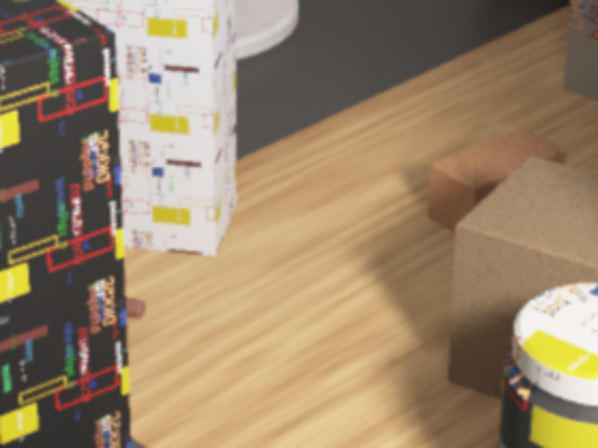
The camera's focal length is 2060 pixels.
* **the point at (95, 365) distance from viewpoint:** 33.8 inches
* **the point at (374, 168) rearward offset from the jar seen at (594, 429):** 13.1 inches
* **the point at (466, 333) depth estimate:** 37.2 inches
